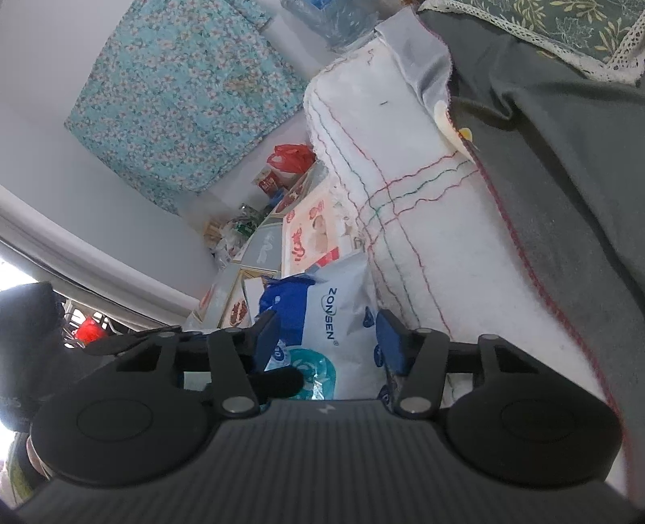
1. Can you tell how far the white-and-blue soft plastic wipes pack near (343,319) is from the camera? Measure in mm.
133 millimetres.
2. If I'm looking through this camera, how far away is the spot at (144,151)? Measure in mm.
1415 millimetres.
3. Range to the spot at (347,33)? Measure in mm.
1128 millimetres.
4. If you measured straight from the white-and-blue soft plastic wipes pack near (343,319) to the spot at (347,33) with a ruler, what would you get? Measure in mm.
1457 millimetres.
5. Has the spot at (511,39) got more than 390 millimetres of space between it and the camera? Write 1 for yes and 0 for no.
0
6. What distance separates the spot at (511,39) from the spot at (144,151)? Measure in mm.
1775 millimetres.
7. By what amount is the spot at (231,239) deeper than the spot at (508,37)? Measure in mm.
1586 millimetres.
